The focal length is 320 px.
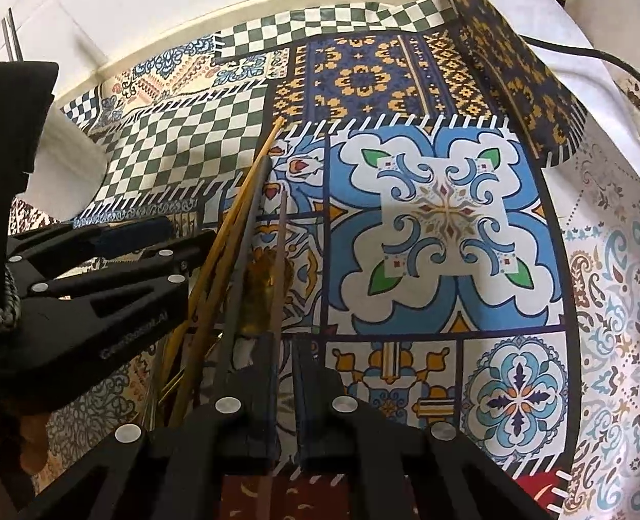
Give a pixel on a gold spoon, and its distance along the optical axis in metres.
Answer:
(264,280), 0.169 metres

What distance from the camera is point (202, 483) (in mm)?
48

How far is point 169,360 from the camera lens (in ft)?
0.52

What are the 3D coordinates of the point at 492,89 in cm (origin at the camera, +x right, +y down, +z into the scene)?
(13.8, -12.9, 19.3)

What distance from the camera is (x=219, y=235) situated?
176mm

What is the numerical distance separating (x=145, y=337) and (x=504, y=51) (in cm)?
24.7

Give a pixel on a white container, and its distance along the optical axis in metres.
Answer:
(72, 151), 0.197 metres

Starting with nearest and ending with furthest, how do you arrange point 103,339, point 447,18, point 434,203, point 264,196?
point 103,339, point 434,203, point 264,196, point 447,18

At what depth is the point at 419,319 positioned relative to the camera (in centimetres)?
14.8

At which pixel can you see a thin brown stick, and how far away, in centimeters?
(280, 260), 17.1 centimeters

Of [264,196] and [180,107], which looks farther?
[180,107]

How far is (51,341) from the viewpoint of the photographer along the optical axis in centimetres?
6.1

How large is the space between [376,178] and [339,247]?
4.7 centimetres

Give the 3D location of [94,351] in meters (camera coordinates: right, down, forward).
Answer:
(-0.065, 0.027, 0.073)

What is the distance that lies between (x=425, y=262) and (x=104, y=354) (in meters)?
0.15

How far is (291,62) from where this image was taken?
0.796ft

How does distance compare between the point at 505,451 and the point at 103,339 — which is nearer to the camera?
the point at 103,339

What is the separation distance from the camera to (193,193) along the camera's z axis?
206 millimetres

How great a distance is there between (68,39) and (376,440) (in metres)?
0.47

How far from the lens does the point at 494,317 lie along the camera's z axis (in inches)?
5.55
